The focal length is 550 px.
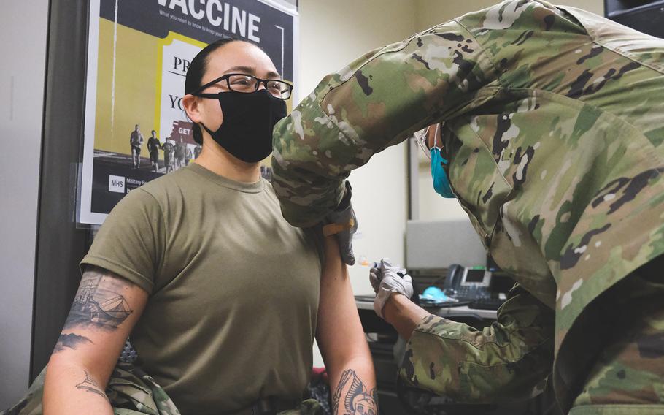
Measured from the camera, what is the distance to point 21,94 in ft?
4.57

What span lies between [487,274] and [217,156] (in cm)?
209

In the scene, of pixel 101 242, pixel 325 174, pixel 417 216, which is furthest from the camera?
pixel 417 216

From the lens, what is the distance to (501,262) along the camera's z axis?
2.67ft

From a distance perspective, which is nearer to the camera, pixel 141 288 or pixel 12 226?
pixel 141 288

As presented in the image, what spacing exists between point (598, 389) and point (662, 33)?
187cm

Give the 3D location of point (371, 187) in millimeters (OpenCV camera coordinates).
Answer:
(254, -128, 3496)

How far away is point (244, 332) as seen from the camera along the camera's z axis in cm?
122

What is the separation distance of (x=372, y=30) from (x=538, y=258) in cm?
322

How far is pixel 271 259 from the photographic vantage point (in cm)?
130

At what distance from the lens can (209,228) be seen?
4.12 feet

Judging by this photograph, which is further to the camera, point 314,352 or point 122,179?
point 314,352

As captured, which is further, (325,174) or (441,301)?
(441,301)

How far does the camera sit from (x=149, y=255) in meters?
1.16

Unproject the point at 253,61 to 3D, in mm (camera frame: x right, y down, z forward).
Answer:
(-201, -375, 1404)

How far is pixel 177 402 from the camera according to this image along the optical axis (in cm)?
116

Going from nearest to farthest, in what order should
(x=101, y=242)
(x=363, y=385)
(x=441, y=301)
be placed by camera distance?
(x=101, y=242) → (x=363, y=385) → (x=441, y=301)

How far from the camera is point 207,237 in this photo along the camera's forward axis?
4.06 feet

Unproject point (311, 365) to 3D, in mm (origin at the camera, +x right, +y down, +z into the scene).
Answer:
(-53, 402, 1396)

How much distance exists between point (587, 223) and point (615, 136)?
116 mm

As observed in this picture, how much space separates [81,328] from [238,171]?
549 mm

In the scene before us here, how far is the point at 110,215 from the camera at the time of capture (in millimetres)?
1168

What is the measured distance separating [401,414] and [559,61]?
8.65ft
